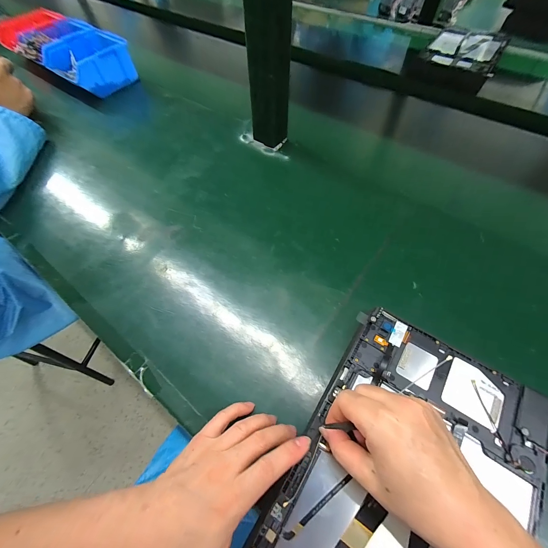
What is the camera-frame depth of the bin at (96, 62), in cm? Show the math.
Edge pixels: (48, 69), (124, 39)
Actual size parallel to the image plane ~ 17.1 cm
Size in the image = sqrt((124 - 48)**2 + (69 - 39)**2) = 82 px
Focal length ~ 250 px
Distance from the camera = focal length * actual size / size in the image = 250 * 17.1 / 82 = 52.1 cm
